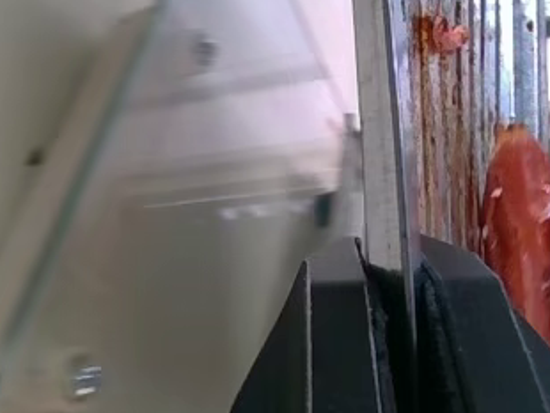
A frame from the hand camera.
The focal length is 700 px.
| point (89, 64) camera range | 0.229 metres |
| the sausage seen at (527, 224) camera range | 0.138 metres |
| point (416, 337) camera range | 0.072 metres |
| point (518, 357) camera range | 0.065 metres |
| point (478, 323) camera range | 0.068 metres |
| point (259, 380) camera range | 0.065 metres |
